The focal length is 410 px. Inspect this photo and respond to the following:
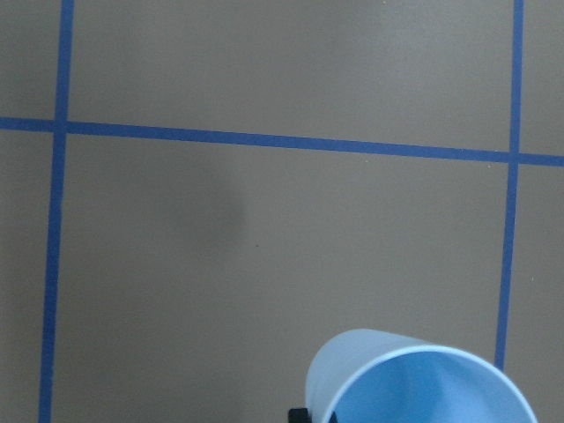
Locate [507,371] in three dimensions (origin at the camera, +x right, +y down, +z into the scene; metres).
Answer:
(0.213, 0.150, 0.385)

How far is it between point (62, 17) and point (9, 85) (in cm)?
7.1

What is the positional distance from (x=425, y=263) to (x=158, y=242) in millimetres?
238

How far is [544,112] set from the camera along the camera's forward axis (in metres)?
0.383

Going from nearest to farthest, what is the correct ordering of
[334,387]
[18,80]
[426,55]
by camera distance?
1. [334,387]
2. [18,80]
3. [426,55]

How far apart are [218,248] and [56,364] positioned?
165 mm

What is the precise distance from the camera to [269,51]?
0.354 m

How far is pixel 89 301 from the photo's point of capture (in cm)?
34.3

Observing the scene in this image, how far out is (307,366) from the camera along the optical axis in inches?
14.31

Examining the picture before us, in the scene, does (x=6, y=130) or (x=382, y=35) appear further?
(x=382, y=35)

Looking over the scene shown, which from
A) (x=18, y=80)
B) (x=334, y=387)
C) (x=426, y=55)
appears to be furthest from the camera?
(x=426, y=55)

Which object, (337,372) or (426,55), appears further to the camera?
(426,55)

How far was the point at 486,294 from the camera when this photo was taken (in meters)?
0.381

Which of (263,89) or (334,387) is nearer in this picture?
(334,387)

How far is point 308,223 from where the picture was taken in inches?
14.23

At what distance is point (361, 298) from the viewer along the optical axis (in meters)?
0.368

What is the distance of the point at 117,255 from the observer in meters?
0.344

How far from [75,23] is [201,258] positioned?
0.221m

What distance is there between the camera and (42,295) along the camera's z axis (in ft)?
1.111

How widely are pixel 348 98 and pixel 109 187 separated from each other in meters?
0.219

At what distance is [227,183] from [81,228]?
12.7cm

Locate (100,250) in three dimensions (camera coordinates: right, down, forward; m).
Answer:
(-0.152, 0.031, 0.343)

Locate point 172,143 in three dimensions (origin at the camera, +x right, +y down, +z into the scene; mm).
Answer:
(-93, -59, 347)
